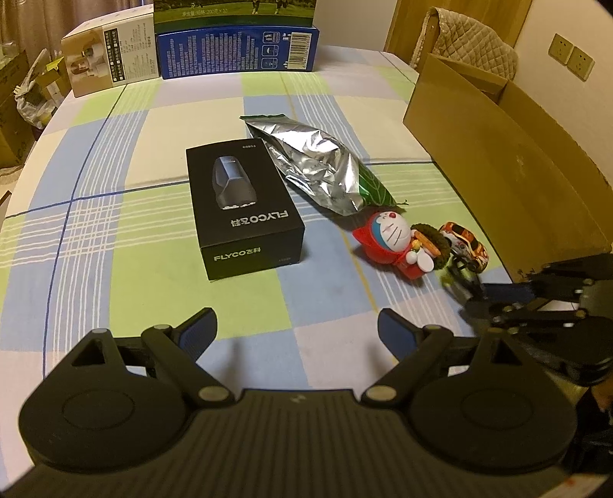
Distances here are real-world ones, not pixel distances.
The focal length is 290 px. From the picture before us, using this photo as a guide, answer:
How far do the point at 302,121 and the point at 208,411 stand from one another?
37.3 centimetres

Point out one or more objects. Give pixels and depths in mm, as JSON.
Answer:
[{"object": "flat black FLYCO shaver box", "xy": [241, 207], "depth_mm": 215}, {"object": "big open brown cardboard carton", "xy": [497, 161], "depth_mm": 247}, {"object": "beige product box", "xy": [110, 65], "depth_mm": 348}, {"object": "blue printed carton", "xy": [237, 49], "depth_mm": 400}]

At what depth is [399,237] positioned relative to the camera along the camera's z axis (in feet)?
0.719

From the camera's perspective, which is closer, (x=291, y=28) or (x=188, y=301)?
(x=188, y=301)

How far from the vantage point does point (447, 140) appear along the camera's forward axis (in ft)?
1.048

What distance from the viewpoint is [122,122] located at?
1.080ft

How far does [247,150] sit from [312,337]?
17.7cm

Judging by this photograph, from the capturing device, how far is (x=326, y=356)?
0.198 meters

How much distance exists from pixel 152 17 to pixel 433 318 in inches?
22.21

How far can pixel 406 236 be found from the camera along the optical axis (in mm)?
222

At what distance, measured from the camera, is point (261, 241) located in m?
0.207

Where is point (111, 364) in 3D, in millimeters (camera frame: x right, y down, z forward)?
(-53, 35, 63)

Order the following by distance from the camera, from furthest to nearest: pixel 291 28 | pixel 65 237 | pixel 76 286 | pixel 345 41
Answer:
pixel 345 41 > pixel 291 28 > pixel 65 237 > pixel 76 286

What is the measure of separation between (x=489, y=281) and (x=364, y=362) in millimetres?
170

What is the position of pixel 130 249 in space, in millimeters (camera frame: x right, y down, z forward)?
(-152, 6, 227)

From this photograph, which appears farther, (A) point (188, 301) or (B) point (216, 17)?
(B) point (216, 17)

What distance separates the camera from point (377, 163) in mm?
334

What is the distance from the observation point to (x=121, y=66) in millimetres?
360
